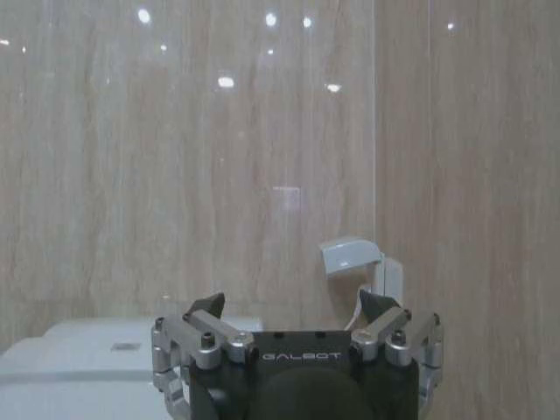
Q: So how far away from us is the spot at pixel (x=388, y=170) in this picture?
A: 56.7 centimetres
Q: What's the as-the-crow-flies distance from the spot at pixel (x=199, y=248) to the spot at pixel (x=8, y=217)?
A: 45.2 centimetres
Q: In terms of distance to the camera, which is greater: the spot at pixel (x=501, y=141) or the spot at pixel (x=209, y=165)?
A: the spot at pixel (x=209, y=165)
